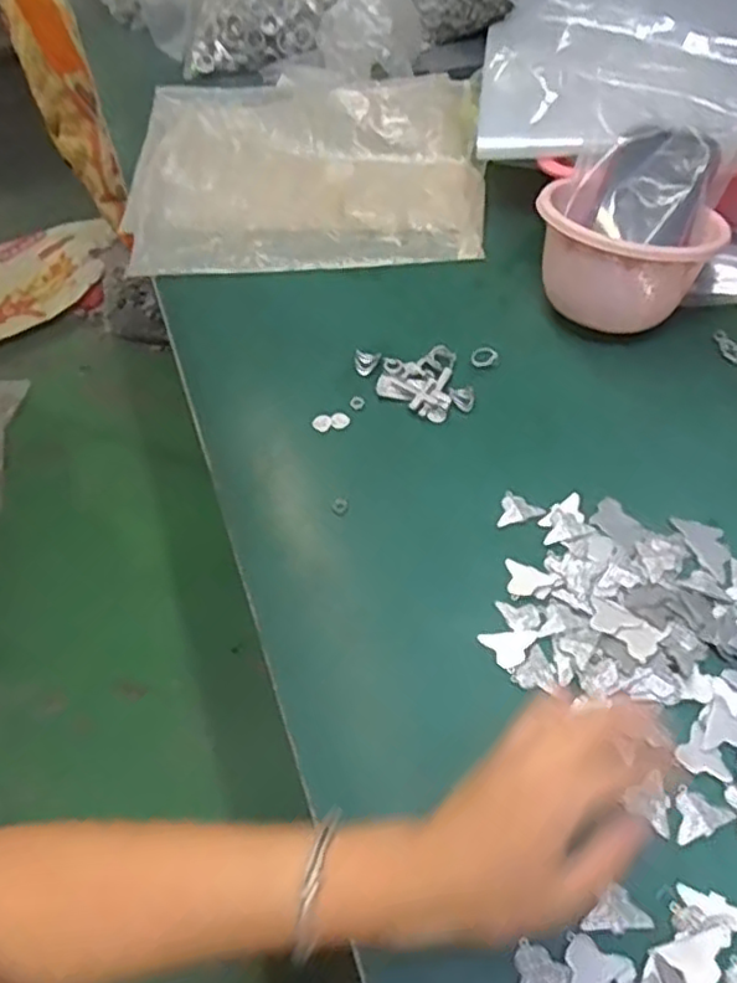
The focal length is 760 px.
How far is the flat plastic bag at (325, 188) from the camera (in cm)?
80.5
